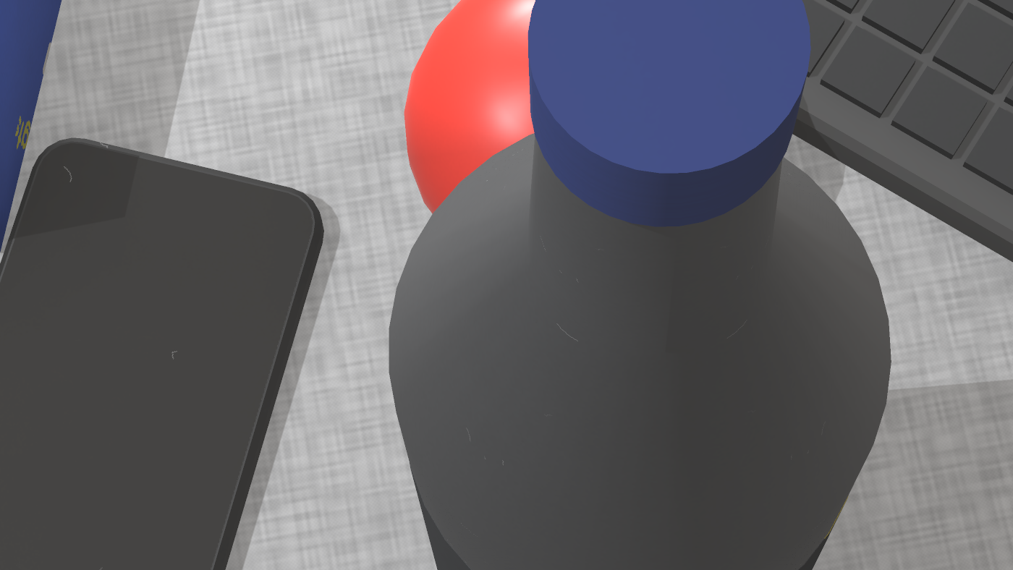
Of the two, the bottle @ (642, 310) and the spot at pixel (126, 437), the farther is the spot at pixel (126, 437).
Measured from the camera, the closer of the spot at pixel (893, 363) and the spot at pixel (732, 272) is the spot at pixel (732, 272).
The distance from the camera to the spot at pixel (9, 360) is 55.5 centimeters.
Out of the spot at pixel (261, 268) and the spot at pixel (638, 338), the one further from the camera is the spot at pixel (261, 268).
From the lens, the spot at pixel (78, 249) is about 56.2 centimeters away.
